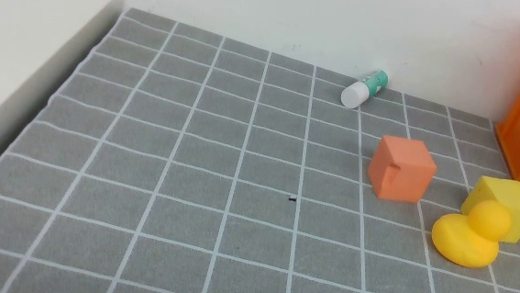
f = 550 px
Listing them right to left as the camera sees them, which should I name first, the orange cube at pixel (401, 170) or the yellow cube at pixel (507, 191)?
the yellow cube
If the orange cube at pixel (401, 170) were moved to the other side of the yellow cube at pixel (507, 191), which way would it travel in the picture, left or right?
right
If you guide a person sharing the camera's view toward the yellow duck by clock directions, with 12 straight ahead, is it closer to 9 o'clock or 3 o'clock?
3 o'clock
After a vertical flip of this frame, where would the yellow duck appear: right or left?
right
